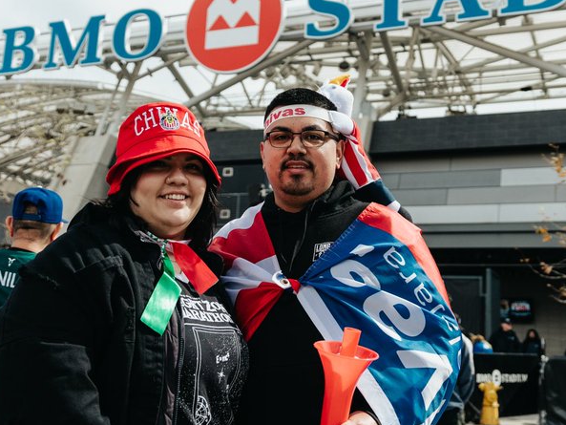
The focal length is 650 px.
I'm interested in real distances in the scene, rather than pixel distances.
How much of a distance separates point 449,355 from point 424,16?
17302mm

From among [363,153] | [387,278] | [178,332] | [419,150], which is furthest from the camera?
[419,150]

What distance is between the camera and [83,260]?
1662mm

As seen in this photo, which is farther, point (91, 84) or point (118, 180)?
point (91, 84)

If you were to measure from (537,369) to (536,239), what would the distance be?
7224 millimetres

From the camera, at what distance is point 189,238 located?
7.28 feet

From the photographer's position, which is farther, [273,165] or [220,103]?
[220,103]

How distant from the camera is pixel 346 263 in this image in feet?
7.10

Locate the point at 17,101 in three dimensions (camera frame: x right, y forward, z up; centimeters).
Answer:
(-1267, 3137, 531)

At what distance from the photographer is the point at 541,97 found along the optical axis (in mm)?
24754

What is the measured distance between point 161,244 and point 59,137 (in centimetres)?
2992

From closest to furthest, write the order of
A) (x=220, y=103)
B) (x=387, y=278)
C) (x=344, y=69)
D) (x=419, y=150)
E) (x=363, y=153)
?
1. (x=387, y=278)
2. (x=363, y=153)
3. (x=419, y=150)
4. (x=344, y=69)
5. (x=220, y=103)

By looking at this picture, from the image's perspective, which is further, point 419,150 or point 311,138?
point 419,150

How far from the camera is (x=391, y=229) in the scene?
7.46ft

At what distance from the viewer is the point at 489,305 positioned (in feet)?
49.3

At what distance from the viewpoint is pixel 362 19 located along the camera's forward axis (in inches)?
746

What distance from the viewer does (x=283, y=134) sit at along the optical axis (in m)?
2.36

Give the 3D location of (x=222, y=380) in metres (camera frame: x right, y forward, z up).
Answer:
(-0.17, 1.91, -0.49)

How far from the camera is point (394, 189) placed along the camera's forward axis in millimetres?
18794

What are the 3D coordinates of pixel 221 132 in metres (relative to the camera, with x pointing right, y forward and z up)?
(-1.91, 20.48, 2.53)

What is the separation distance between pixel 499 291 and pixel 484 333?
394 centimetres

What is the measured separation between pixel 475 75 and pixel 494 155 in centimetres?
911

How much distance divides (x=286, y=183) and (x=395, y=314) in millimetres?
594
